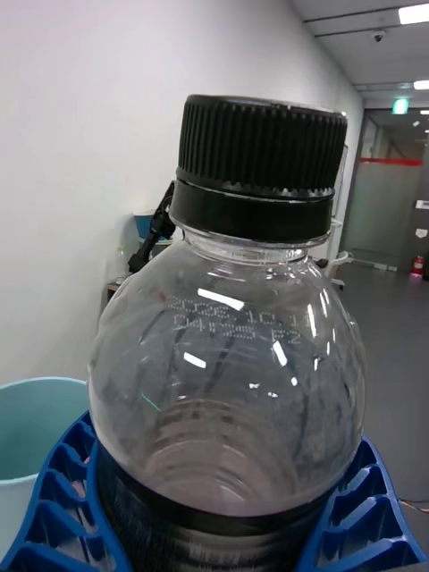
How much distance lies between the point at (169, 128) and the point at (212, 86), point to point (meters)? 0.53 m
Which of the point at (248, 1) or the point at (117, 239) is the shorter distance from the camera? the point at (117, 239)
Find the depth of the point at (339, 44). [meters] 3.80 m
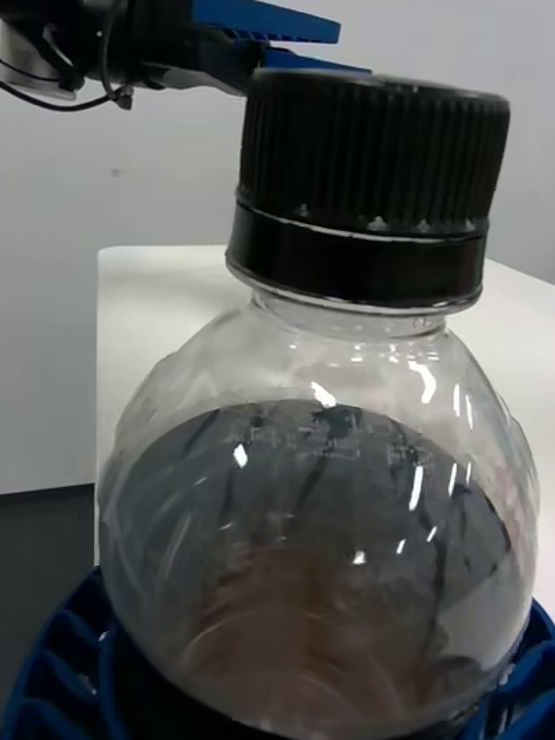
How much distance lies between the point at (252, 58) and the point at (408, 25), point to point (meters)? 1.03 m
Which of the point at (252, 58) or the point at (541, 64) is the shorter distance from the camera? the point at (252, 58)
Find the depth of the point at (194, 216). [meters] 1.29 m
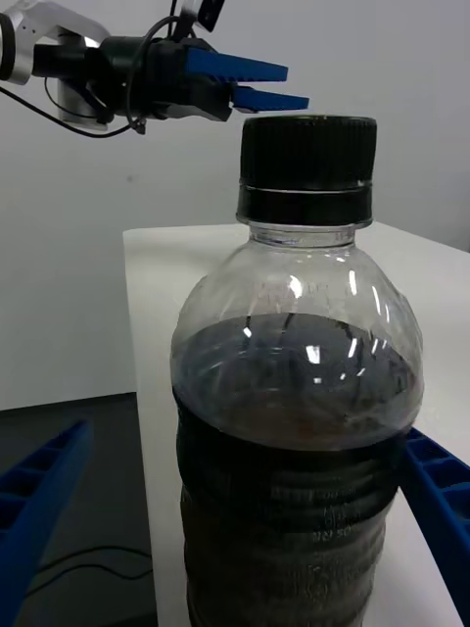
How much distance lies between the point at (89, 47) and the PET bottle at (294, 431), point to point (meters)? 0.53 m
Which of the point at (96, 373) or the PET bottle at (294, 431) is the shorter distance from the camera? the PET bottle at (294, 431)
Find the depth of the point at (89, 47). [meters] 0.45 m
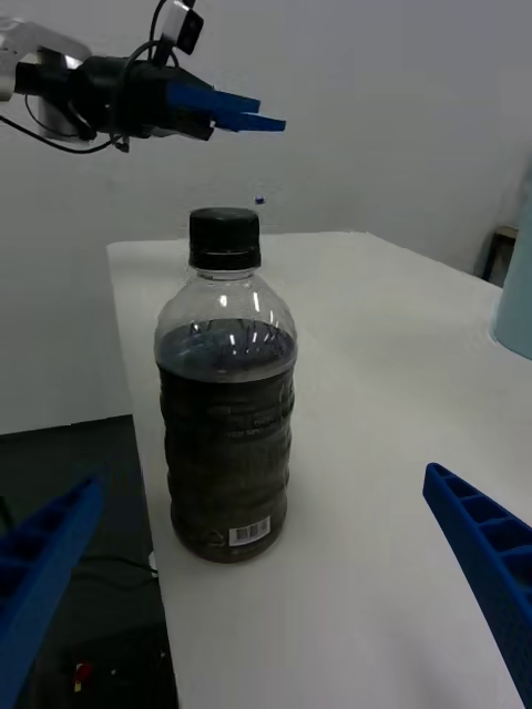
How much distance lies between the PET bottle at (227, 399) and the point at (42, 478), point to point (meters)? 1.47 m
Which of the point at (326, 273) or the point at (470, 396) is the shorter distance from the camera? the point at (470, 396)
Find the depth of the PET bottle at (227, 399). [meters] 0.19 m
